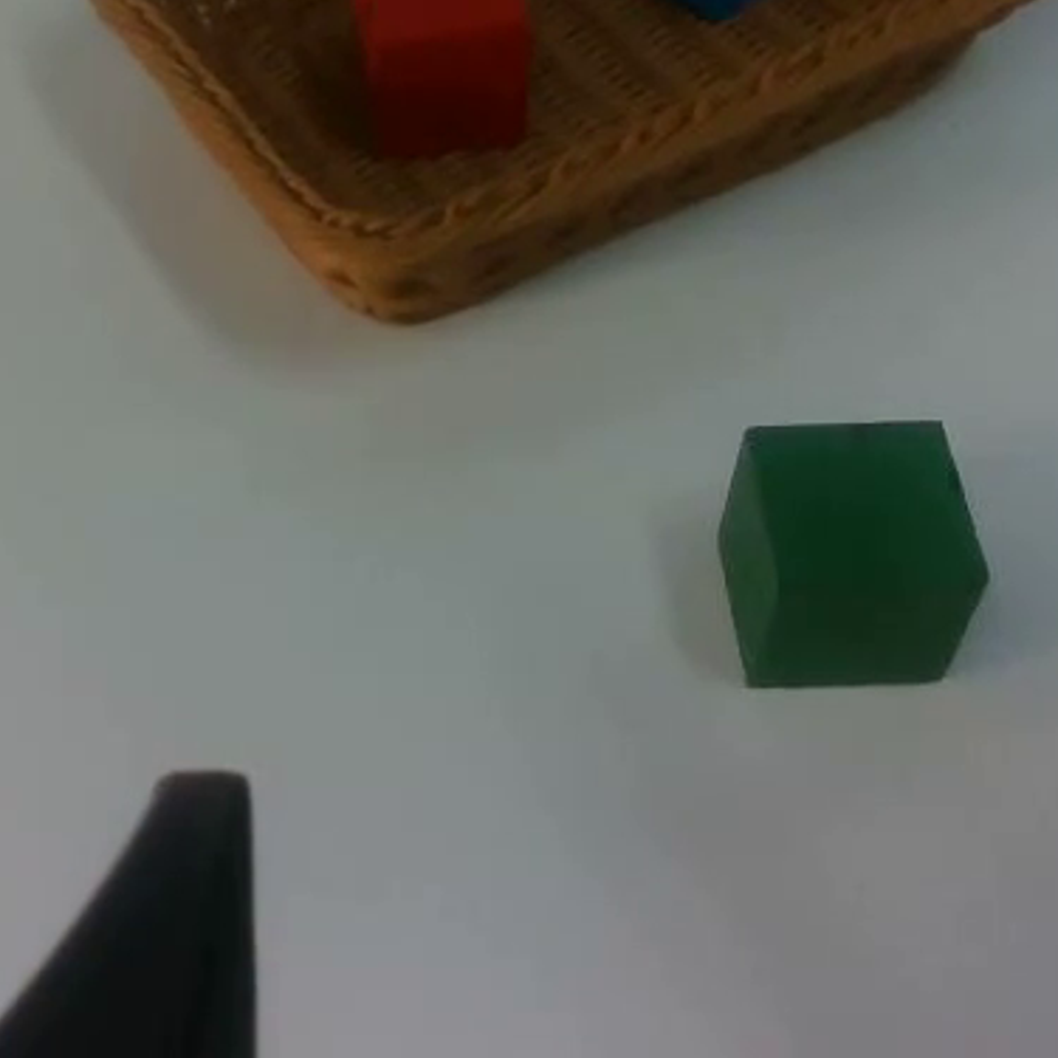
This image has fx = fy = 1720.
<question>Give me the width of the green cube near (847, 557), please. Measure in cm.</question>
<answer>Roughly 6.8 centimeters</answer>
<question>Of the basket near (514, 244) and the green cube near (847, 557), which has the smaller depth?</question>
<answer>The green cube</answer>
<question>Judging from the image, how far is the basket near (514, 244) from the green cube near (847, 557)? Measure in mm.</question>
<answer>Roughly 145 millimeters</answer>
